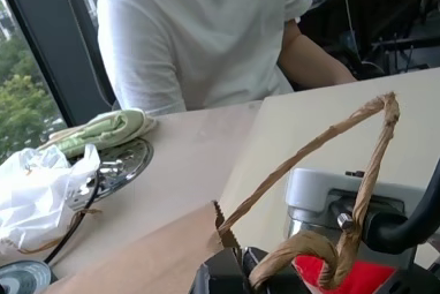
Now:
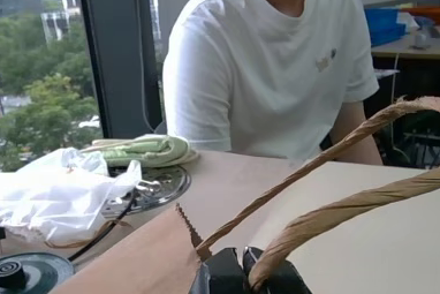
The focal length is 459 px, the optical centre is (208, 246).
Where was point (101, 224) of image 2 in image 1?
[71, 217]
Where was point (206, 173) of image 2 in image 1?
[168, 138]
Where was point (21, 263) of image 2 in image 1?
out of view
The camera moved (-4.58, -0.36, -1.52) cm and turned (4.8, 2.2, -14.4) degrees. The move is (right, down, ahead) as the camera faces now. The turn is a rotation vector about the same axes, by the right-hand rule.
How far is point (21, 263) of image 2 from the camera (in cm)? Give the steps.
In image 1: out of view, so can't triangulate
Estimated depth ≈ 45.4 cm
